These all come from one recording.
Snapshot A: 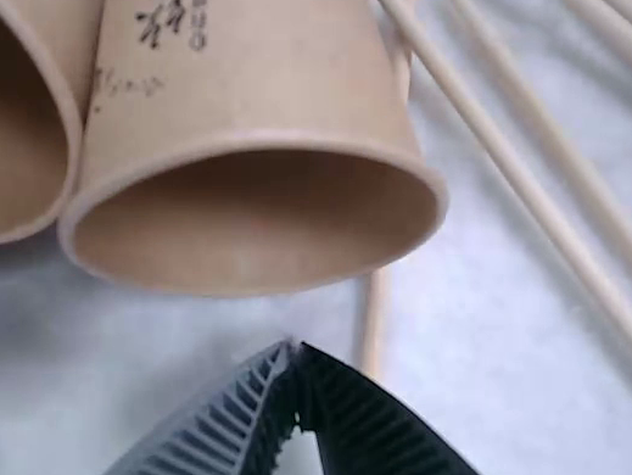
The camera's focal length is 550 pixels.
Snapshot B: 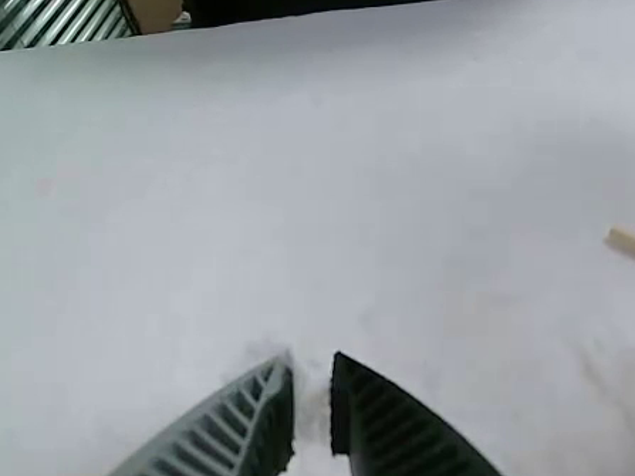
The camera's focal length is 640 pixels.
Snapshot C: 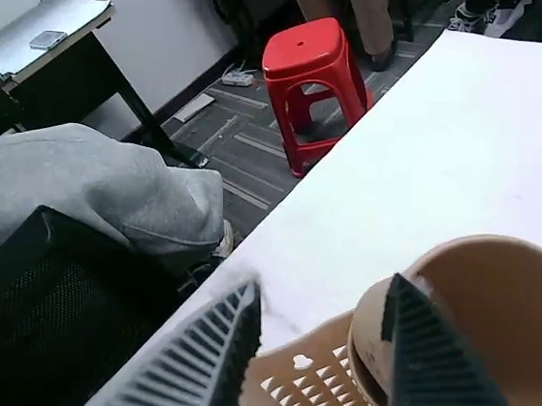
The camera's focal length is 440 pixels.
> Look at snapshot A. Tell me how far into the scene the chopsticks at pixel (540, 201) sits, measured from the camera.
0.138 m
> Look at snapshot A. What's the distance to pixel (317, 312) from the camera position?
0.146 m
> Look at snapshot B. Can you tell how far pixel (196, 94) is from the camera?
0.399 m
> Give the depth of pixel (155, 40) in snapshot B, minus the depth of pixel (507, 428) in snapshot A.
0.340 m
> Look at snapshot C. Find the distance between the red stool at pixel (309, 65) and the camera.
1.274 m
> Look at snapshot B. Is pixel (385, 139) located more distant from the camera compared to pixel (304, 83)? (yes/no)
No
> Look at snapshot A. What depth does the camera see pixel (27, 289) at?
0.166 m
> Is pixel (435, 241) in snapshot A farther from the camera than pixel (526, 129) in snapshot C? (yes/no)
No
